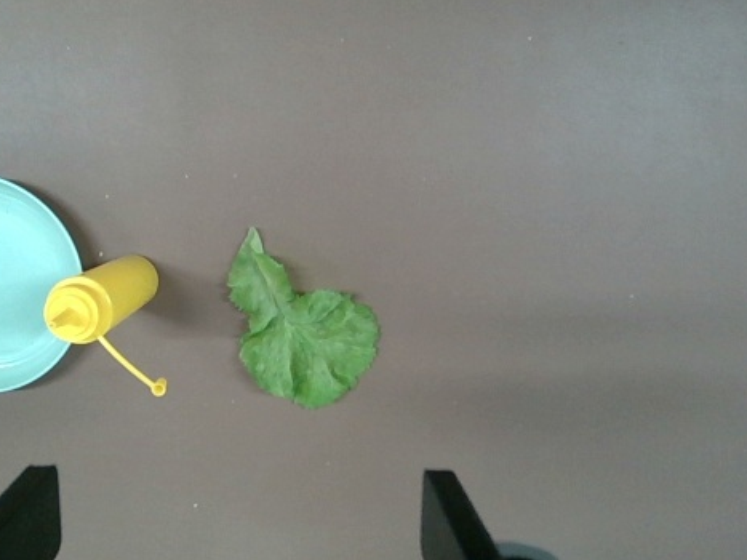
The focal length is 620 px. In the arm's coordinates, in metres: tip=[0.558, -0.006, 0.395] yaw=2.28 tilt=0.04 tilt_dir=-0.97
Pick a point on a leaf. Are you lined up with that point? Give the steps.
Leaf: at (309, 344)
Where the gripper would land: (289, 277)
Error right in the image ~ 0.017 m
Error up in the image ~ -0.061 m
Image right, in the arm's axes = (cos(yaw), sin(yaw)) = (cos(2.28), sin(2.28)) = (-0.651, 0.759)
Image up, in the arm's axes = (-sin(yaw), cos(yaw)) = (-0.759, -0.651)
Move = error right * image right + error up * image up = 0.017 * (-0.651, 0.759) + (-0.061) * (-0.759, -0.651) = (0.035, 0.053) m
New position = tip + move = (0.558, -0.006) + (0.035, 0.053) = (0.593, 0.047) m
Length of the move = sqrt(0.035**2 + 0.053**2) = 0.064 m
Lined up (within 0.02 m)? 0.064 >= 0.02, so no
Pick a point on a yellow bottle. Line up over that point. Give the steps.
Yellow bottle: at (88, 303)
Where the gripper would land: (289, 277)
Error right in the image ~ -0.129 m
Error up in the image ~ 0.003 m
Image right, in the arm's axes = (cos(yaw), sin(yaw)) = (cos(2.28), sin(2.28)) = (-0.651, 0.759)
Image up, in the arm's axes = (-sin(yaw), cos(yaw)) = (-0.759, -0.651)
Move = error right * image right + error up * image up = -0.129 * (-0.651, 0.759) + 0.003 * (-0.759, -0.651) = (0.082, -0.100) m
New position = tip + move = (0.558, -0.006) + (0.082, -0.100) = (0.640, -0.106) m
Length of the move = sqrt(0.082**2 + (-0.100)**2) = 0.129 m
Already lined up (within 0.02 m)? 0.129 >= 0.02, so no
